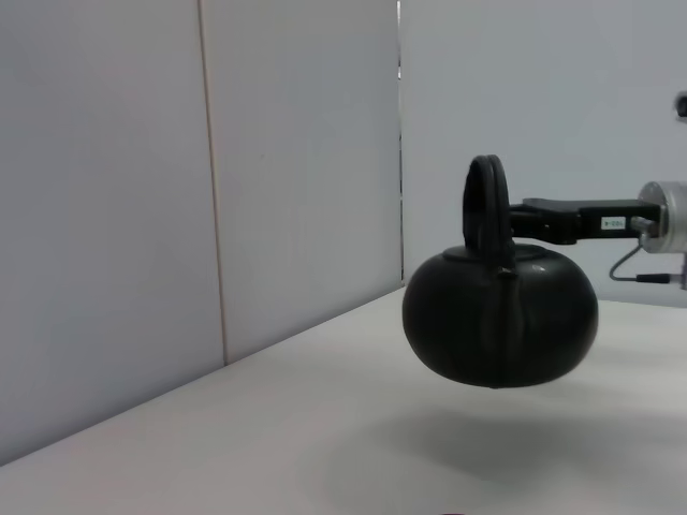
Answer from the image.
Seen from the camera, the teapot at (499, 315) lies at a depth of 37.3 cm.
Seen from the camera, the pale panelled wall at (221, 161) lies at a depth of 64.6 cm.
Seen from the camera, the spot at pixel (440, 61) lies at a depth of 90.5 cm.
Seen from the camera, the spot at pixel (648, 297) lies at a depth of 83.1 cm.
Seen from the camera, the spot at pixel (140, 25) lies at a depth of 55.5 cm.
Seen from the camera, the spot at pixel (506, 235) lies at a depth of 37.9 cm.
